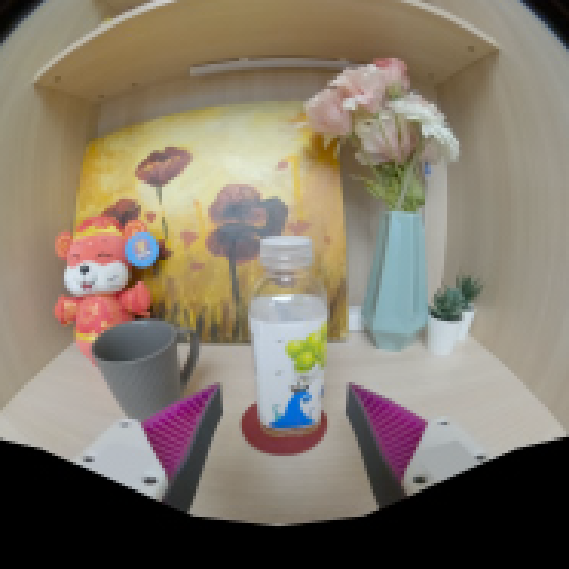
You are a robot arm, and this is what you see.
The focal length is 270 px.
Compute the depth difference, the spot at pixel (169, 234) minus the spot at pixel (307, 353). 19.8 centimeters
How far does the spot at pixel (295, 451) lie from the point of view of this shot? 21.3 centimeters
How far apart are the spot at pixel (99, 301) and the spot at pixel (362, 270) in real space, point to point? 45.3 centimeters
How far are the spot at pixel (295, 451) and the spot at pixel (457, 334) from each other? 29.0 centimeters
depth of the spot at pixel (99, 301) 31.4 centimeters
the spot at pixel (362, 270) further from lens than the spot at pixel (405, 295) yep
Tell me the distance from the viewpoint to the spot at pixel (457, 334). 33.7 centimeters
